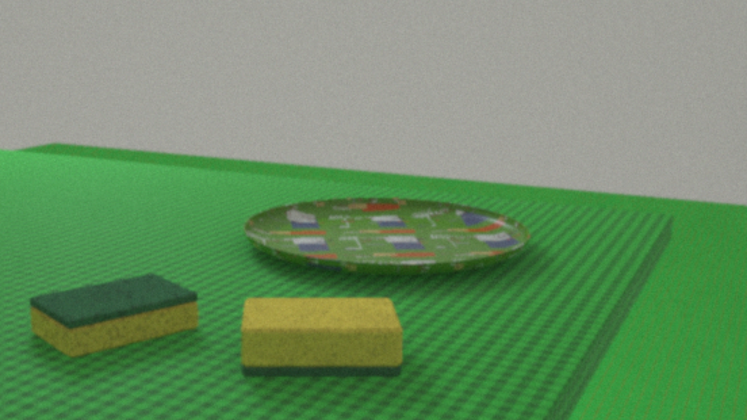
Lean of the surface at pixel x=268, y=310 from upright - 90°
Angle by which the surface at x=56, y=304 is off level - 1°
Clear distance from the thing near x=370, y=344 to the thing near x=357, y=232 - 12.2cm
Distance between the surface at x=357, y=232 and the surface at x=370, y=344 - 35.1cm
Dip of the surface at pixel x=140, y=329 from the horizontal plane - 90°
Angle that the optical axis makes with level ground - 12°
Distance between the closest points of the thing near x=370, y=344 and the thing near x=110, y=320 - 4.3cm
